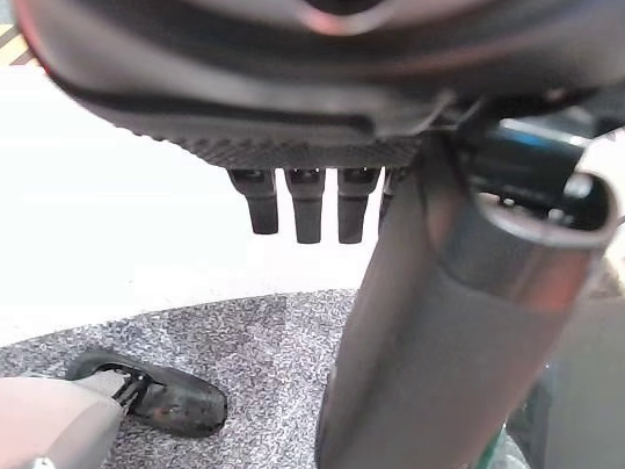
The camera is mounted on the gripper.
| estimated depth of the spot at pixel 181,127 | 6.1 centimetres |
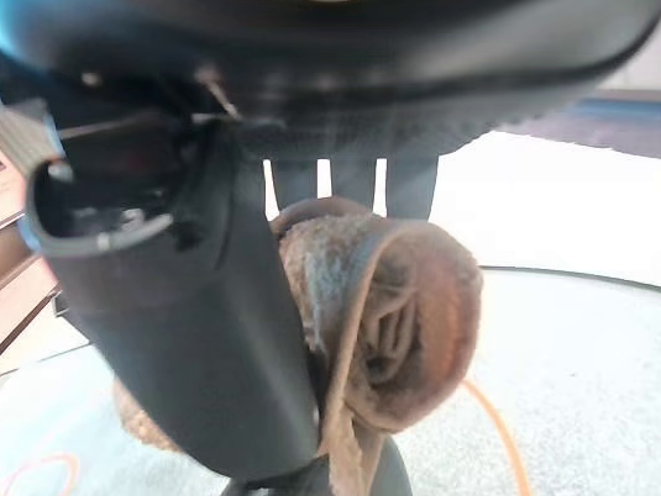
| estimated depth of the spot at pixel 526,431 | 17.4 centimetres |
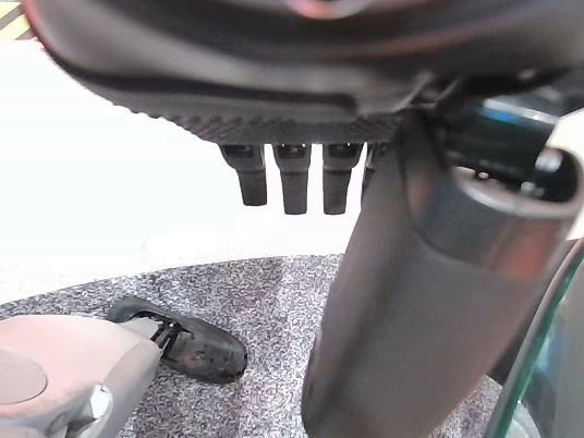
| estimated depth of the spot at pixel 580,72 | 4.4 centimetres |
